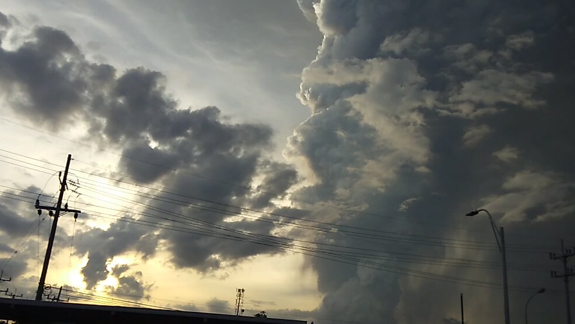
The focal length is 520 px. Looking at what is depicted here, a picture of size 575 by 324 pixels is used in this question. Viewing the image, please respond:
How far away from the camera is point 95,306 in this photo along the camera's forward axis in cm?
3629

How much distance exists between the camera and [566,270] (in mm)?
63935

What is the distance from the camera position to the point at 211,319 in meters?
38.5

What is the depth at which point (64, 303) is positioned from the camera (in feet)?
114

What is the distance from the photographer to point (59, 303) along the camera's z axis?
34.7 metres

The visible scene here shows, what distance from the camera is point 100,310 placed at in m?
36.6

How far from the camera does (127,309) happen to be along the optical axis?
36.7 metres

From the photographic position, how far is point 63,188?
47869mm

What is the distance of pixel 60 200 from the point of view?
47.3 metres
